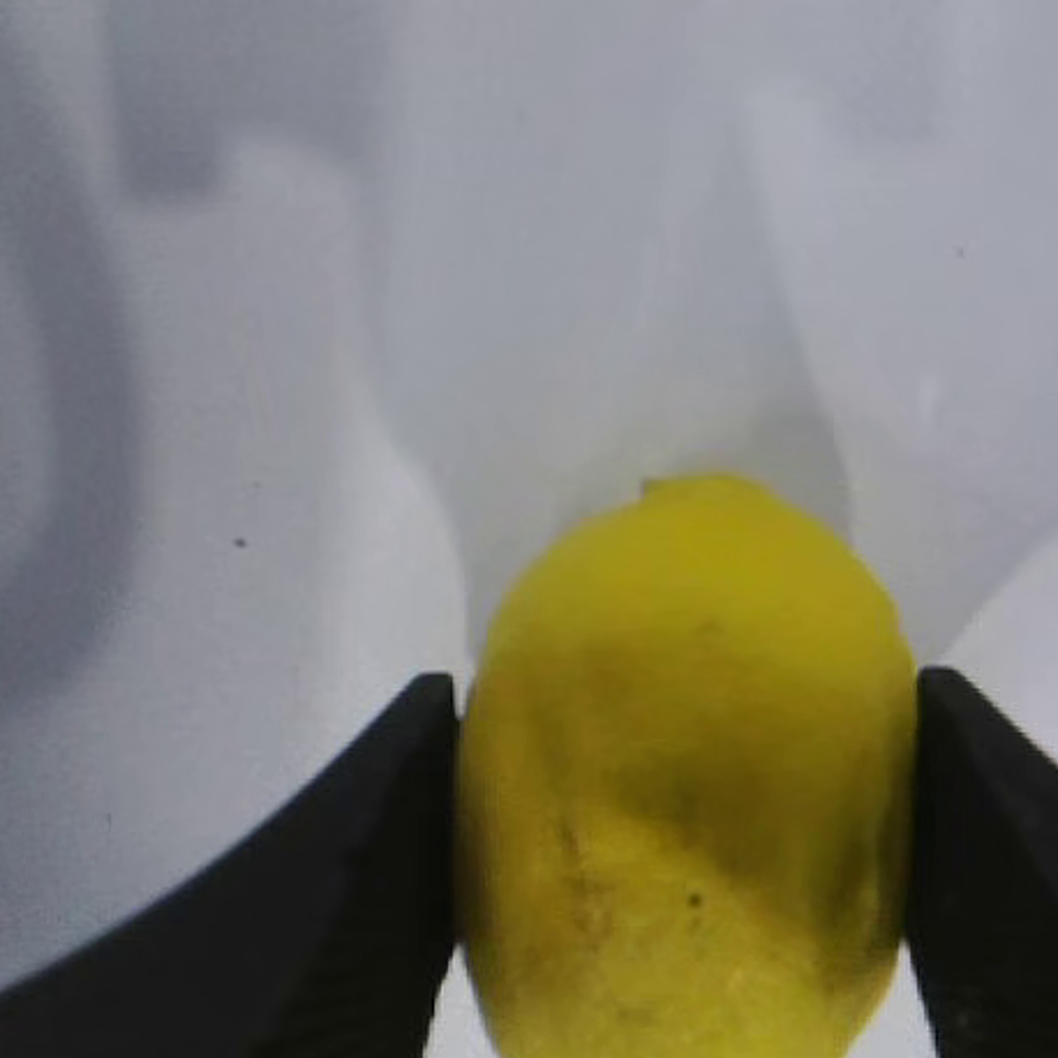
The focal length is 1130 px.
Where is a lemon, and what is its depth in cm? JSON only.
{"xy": [680, 786], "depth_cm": 9.9}
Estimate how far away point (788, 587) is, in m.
0.11
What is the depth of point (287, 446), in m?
0.13
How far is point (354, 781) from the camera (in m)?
0.09
